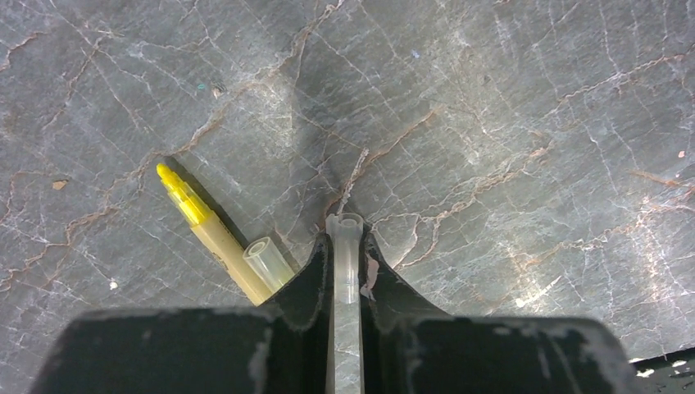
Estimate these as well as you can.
> Camera distance of the pale yellow pen seen at (201,231)? I need it in millimeters. Reply in plain English.
I'd estimate 137mm.
> Estimate how far from the lens the translucent pen cap seen at (344,234) is. I need it in millimeters. Reply in plain English.
Looks like 135mm.
> 300mm — is the point at (439,298) closer than that to the camera?
Yes
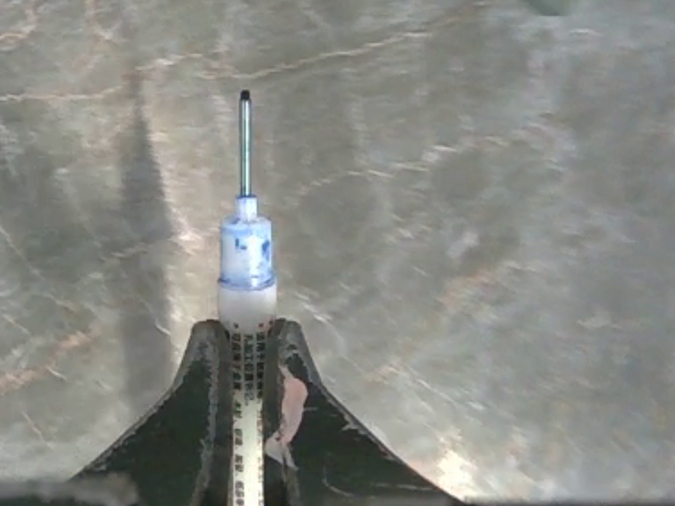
> Camera distance of the marbled table seen at (566,261)? I need it in millimeters. Reply in plain English.
I'd estimate 234mm.
> Estimate how far from the lens the point at (478,234) is. I need it in millimeters. Reply in plain English.
Looks like 217mm.
> 100mm — is the point at (352,78) closer than that to the camera?
No
